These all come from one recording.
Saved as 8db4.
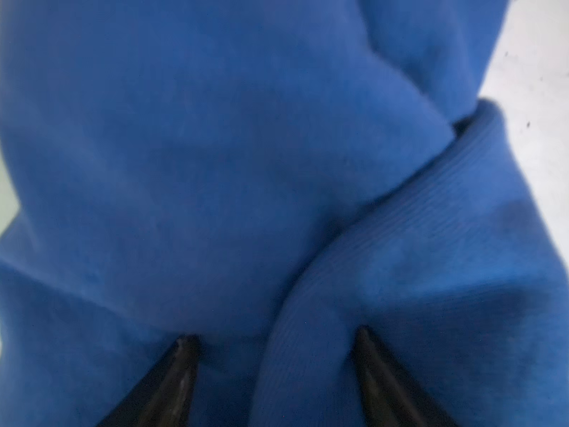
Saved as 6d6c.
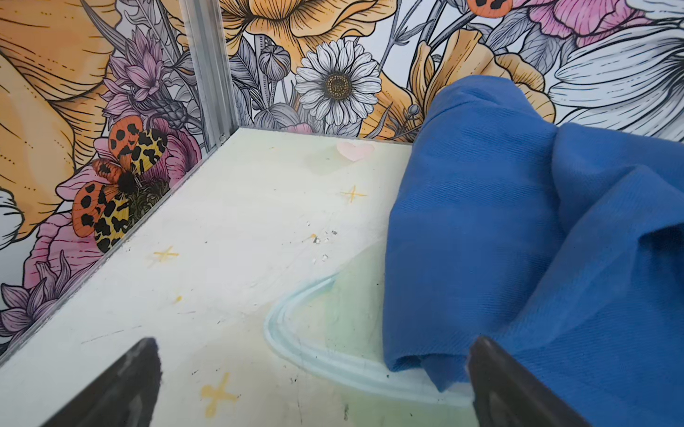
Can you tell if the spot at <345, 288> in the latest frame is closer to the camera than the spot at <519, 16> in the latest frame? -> Yep
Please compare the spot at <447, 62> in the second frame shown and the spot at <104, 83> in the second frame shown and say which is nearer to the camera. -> The spot at <104, 83> in the second frame shown
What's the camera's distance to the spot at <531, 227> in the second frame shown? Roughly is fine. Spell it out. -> Twenty-two centimetres
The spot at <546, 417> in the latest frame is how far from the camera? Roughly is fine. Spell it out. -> Eight centimetres
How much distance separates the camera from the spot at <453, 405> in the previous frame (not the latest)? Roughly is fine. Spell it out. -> Eight centimetres
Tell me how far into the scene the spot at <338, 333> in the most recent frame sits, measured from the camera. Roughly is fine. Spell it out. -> Twenty-four centimetres
